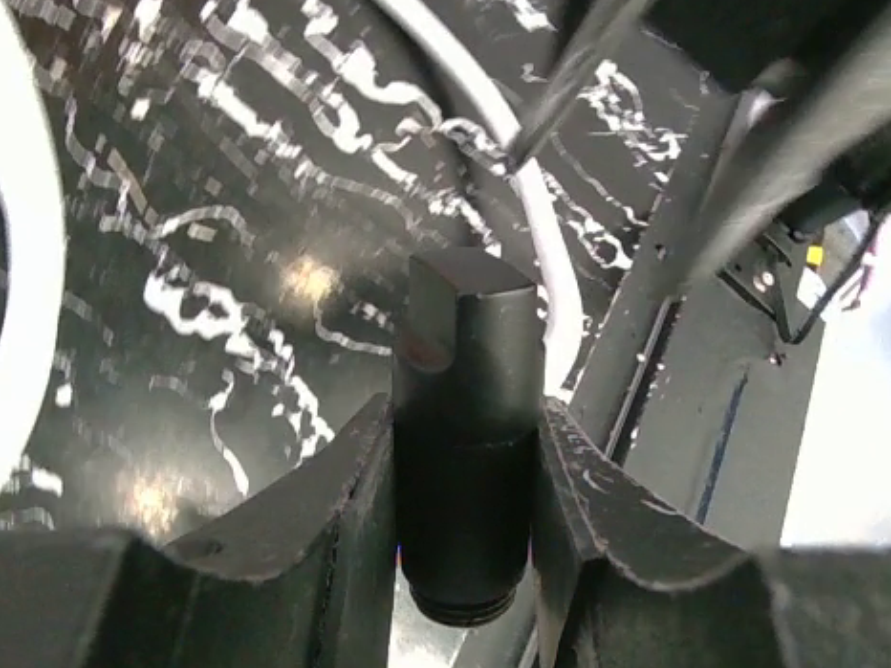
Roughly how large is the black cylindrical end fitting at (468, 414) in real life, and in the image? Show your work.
Physical span ≈ 6.4 cm
Opposite edges: (468, 249), (468, 624)
Span in the image = 624 - 249 = 375 px
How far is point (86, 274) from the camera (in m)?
0.303
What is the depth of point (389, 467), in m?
0.115
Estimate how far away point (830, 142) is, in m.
0.157
